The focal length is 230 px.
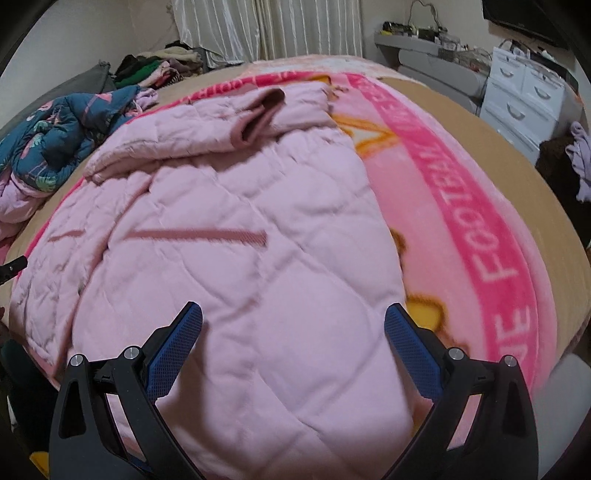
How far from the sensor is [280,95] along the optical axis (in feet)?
0.912

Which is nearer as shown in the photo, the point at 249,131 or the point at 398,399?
the point at 398,399

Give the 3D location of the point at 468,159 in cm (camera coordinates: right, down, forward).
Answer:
(26.6, -12.8, 25.3)

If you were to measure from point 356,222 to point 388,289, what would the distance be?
2.23 inches

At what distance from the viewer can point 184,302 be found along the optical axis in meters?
0.123

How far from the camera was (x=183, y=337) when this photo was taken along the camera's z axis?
0.285 ft

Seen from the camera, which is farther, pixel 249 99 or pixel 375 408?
pixel 249 99

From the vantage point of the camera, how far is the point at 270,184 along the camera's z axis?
0.647 feet

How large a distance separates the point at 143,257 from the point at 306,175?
15.5 cm

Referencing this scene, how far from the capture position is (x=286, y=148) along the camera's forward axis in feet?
0.781

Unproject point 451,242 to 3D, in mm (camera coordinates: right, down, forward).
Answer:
(141, -1, 169)

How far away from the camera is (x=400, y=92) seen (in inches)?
18.94

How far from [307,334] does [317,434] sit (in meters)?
0.052

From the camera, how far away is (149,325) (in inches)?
4.39

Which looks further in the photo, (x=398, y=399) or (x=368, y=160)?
(x=368, y=160)

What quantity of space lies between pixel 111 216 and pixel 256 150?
0.652 feet

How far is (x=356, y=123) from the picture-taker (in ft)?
1.075

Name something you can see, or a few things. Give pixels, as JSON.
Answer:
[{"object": "blanket", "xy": [498, 221]}]
